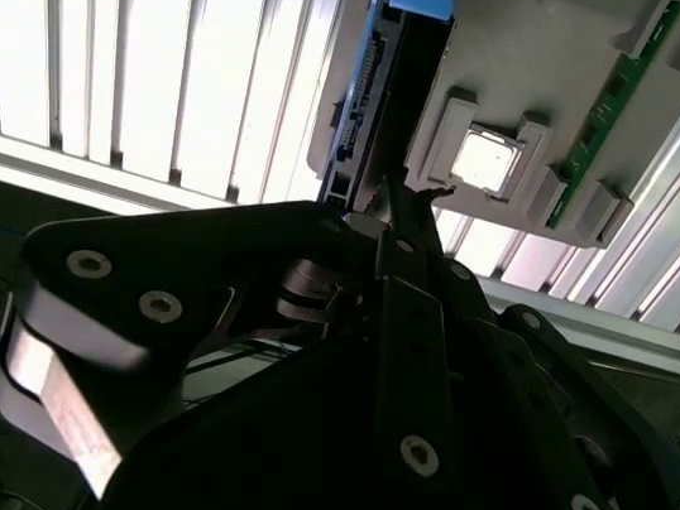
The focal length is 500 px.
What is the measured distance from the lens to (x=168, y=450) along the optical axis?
6.2 cm

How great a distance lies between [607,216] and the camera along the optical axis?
29.8cm

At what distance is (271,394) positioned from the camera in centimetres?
7.5

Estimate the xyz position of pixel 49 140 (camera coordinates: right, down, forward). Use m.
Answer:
(-0.192, -0.076, 0.335)

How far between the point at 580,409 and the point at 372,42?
0.110 metres

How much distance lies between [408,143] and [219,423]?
0.112 meters

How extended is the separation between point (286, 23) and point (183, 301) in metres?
0.247

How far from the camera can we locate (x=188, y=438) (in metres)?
0.064

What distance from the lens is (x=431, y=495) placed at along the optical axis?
6.1 centimetres

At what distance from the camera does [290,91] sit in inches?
11.97

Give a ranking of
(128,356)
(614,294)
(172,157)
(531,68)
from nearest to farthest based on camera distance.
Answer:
(128,356), (531,68), (172,157), (614,294)

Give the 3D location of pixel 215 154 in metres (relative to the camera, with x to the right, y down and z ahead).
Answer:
(-0.081, -0.066, 0.331)

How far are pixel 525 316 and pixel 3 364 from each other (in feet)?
0.347

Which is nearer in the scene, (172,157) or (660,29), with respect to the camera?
(660,29)

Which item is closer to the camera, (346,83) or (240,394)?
(240,394)

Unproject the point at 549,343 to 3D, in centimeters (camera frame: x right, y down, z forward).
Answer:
(4.7, 2.0, 11.1)

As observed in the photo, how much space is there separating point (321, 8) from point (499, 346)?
24.3 centimetres

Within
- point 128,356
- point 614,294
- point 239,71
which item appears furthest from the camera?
point 614,294

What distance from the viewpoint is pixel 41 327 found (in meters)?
0.075

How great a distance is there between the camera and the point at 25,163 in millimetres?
347

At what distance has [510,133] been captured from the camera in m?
0.299

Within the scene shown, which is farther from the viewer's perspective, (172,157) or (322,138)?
(172,157)

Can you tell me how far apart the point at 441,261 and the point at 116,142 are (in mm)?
282
